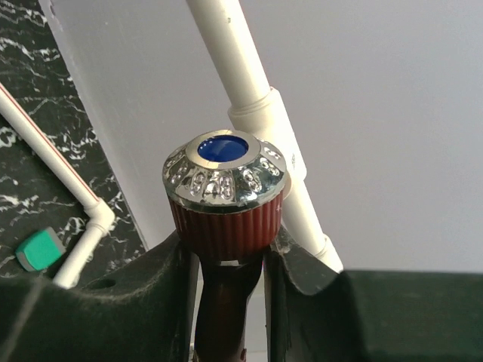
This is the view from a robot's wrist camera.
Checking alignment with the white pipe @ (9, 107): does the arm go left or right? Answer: left
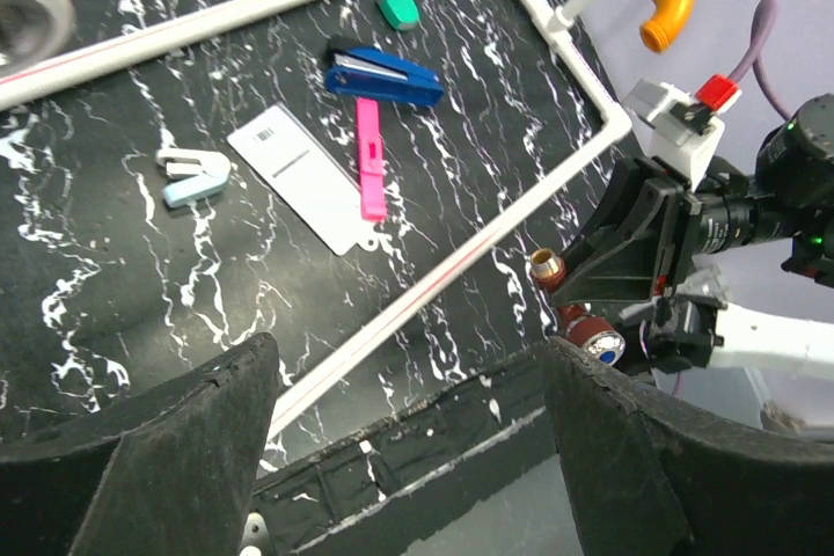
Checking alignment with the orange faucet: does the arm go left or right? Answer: right
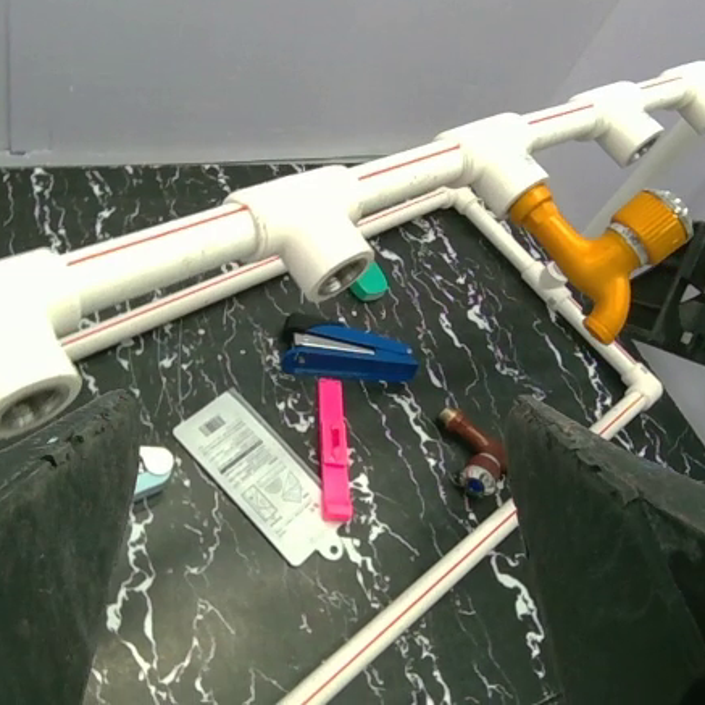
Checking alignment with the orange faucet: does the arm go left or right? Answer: right
